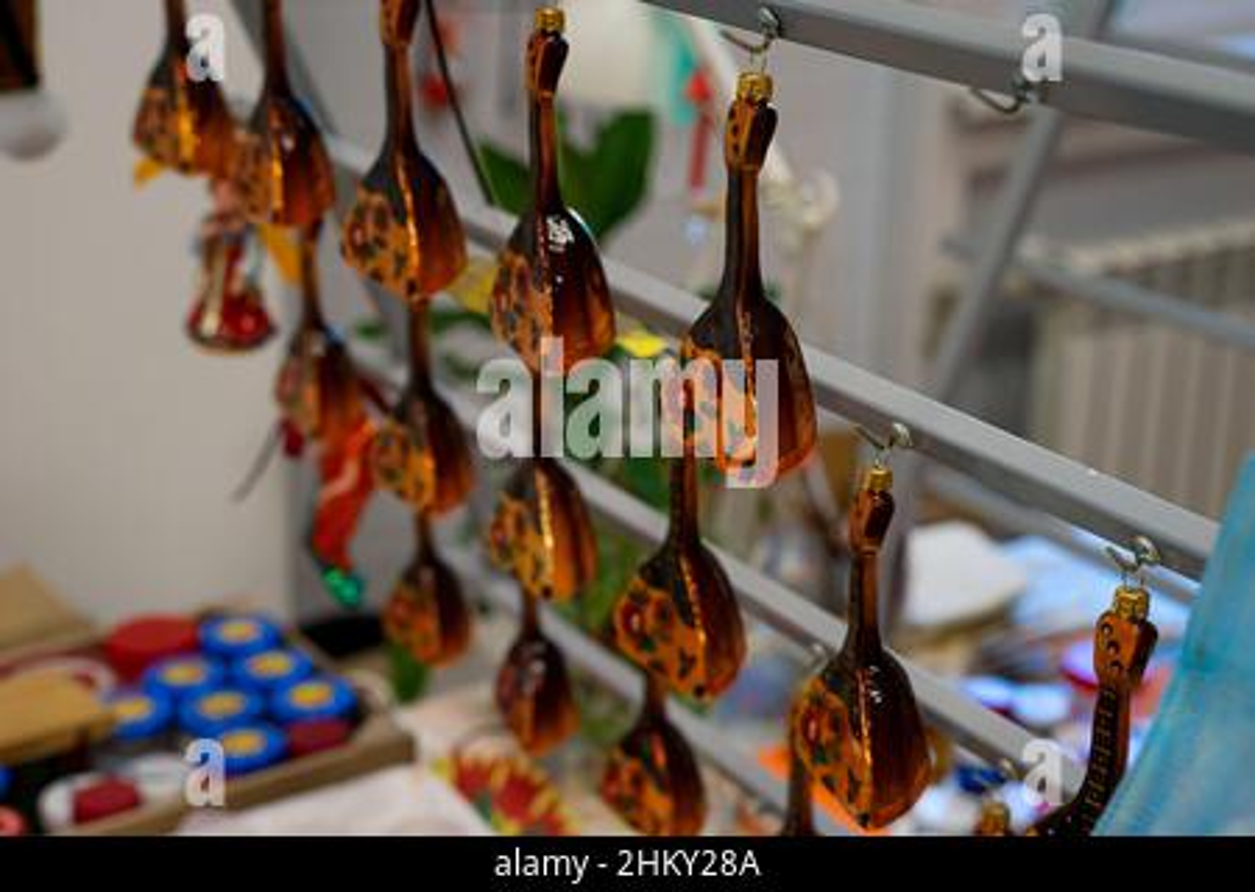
the glass balalaika ornament near 748,324 estimated length (cm) ... 13
greater camera distance (the red plastic object near 149,642, the glass balalaika ornament near 748,324) ... red plastic object
longest side of the red plastic object near 149,642 (cm) ... 4
